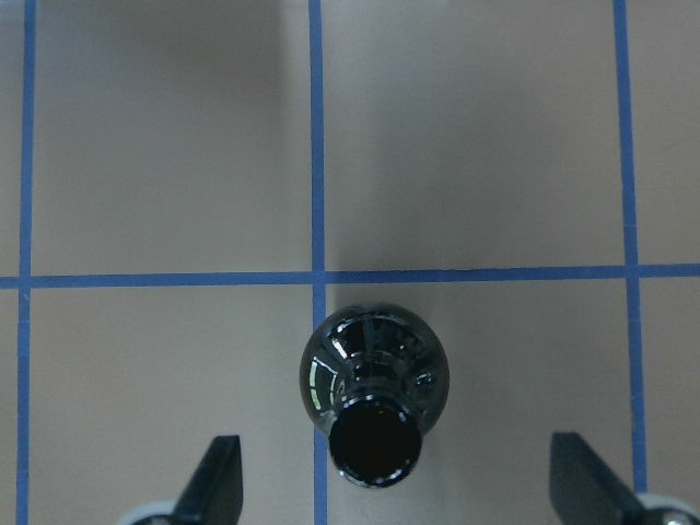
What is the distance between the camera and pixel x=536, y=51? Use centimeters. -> 39.7 cm
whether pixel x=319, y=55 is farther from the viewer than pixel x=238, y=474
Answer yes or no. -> yes
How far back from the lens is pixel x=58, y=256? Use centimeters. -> 40.6 cm
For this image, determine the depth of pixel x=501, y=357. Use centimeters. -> 38.7 cm
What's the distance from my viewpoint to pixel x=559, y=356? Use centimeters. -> 38.5 cm
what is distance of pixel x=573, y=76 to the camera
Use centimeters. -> 39.5 cm
